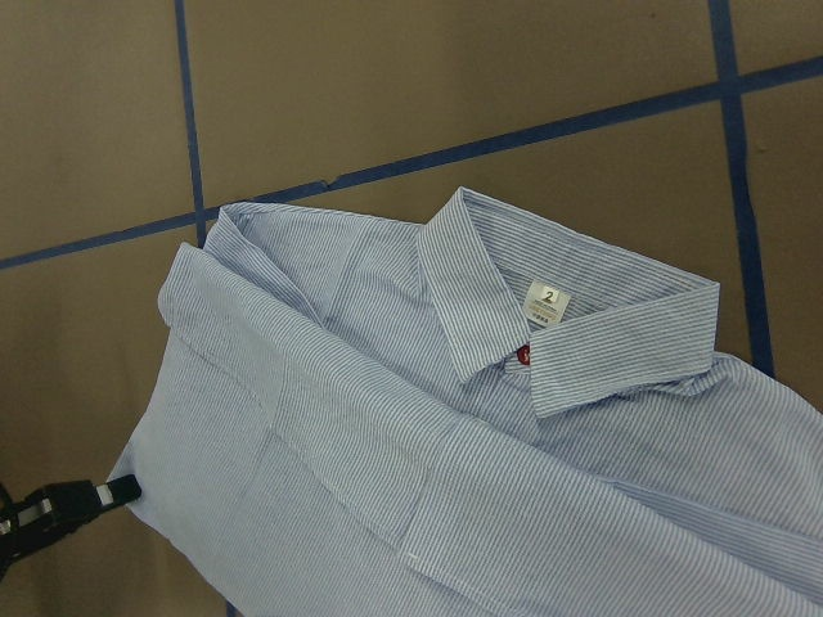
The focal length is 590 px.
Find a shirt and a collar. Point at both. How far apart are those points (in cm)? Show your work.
Shirt: at (347, 449), depth ≈ 41.4 cm
Collar: at (638, 328), depth ≈ 33.8 cm
Gap in the image plane ≈ 19.4 cm
Depth gap = 41.4 − 33.8 = 7.6 cm
Distance = √(gap in the image plane² + depth gap²) = √(19.4² + 7.6²) = 20.8 cm
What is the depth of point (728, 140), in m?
0.324
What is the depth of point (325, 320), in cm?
43.0
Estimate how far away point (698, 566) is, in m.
0.309
